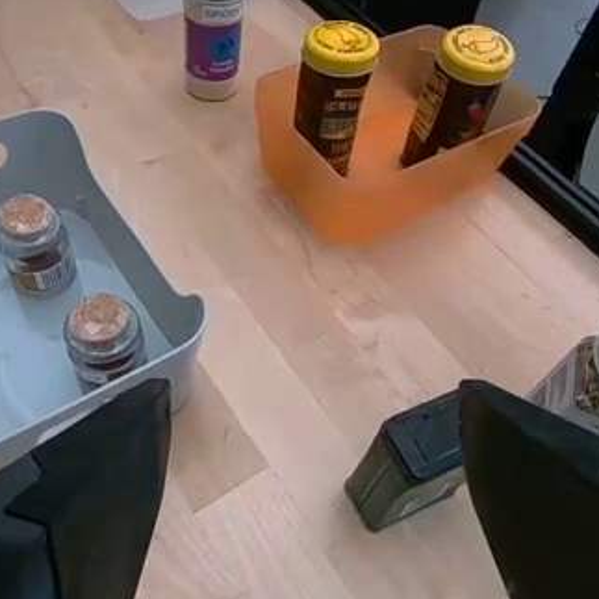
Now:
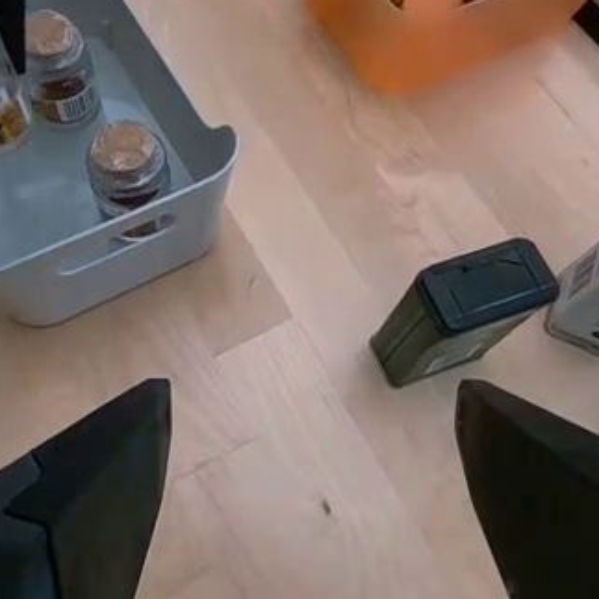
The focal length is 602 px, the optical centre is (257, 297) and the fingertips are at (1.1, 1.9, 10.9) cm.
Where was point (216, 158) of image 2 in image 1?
[186, 326]
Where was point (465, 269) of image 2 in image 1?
[425, 416]
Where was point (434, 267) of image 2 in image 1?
[397, 417]
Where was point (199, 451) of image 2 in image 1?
out of view
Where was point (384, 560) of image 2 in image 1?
out of view
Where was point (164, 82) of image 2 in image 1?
[135, 251]
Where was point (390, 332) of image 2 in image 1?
[362, 478]
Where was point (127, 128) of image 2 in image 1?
[102, 300]
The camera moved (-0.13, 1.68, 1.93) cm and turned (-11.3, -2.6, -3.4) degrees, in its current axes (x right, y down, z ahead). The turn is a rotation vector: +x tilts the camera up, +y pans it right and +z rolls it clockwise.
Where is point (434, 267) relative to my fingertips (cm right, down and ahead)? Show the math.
Same point in image 1: (397, 417)
Lens distortion: small
Without the rotation = (397, 417) rotated by (11.3, 2.6, 3.4) degrees = (419, 306)
Parallax in y = 306 - 267 = 39 px
Pixels from centre = 306 - 297 = 9 px
Depth = (focal length × move down - pixels from centre × move ahead) / parallax = (602 × 1.68 - 9 × 1.93) / 39 = (1011.36 - 17.37) / 39 = 993.99 / 39 = 25.5 cm
Right of the camera = (x - centre x) × depth / focal length = (434 - 257) × 25.5 / 602 = 7.5 cm
Down from the camera = (y - centre y) × depth / focal length = (267 - 297) × 25.5 / 602 = -1.3 cm
From the fingertips = (right, down, depth) - fingertips = (7.5, -1.3, 25.5) - (1.1, 1.9, 10.9) = (6.4, -3.2, 14.6) cm
Is that point where the fingertips would close? no
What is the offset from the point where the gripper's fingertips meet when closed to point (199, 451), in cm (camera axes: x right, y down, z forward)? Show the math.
Same point in image 1: out of view, so can't triangulate
Depth ≈ 29.0 cm
Right of the camera = (x - centre x) × depth / focal length = (199 - 257) × 29.0 / 602 = -2.8 cm
Down from the camera = (y - centre y) × depth / focal length = (451 - 297) × 29.0 / 602 = 7.4 cm
From the fingertips = (right, down, depth) - fingertips = (-2.8, 7.4, 29.0) - (1.1, 1.9, 10.9) = (-3.9, 5.5, 18.1) cm
Is that point where the fingertips would close? no
